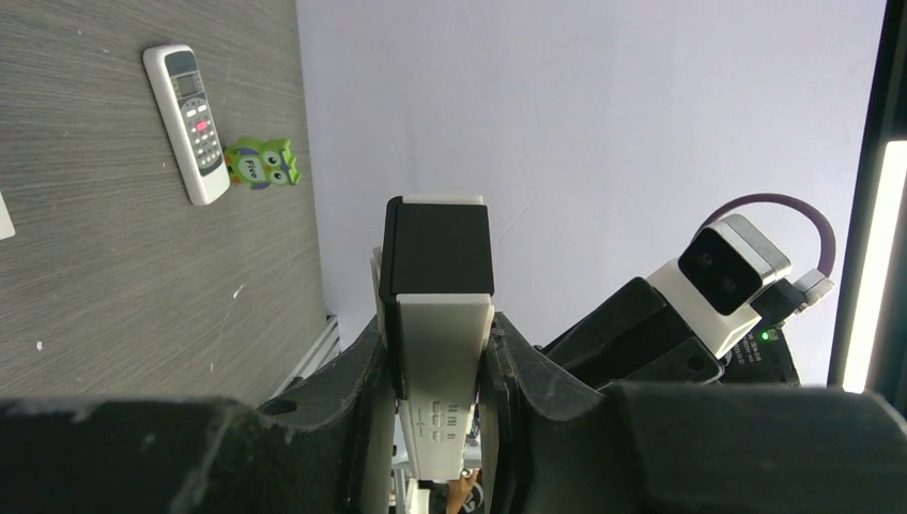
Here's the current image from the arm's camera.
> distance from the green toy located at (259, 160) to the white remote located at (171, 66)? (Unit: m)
0.122 meters
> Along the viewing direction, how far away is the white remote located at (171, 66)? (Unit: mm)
372 millimeters
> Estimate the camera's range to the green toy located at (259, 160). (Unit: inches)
18.9 inches
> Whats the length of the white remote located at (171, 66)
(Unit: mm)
133 millimeters
